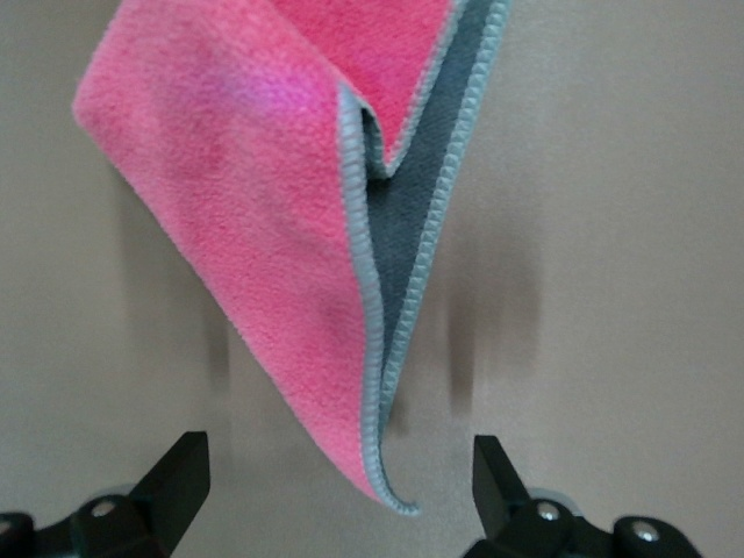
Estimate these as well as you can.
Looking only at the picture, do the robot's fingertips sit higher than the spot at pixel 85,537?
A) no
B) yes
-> B) yes
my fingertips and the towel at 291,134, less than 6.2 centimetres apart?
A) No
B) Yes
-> A) No
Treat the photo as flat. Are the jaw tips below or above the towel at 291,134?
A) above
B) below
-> B) below
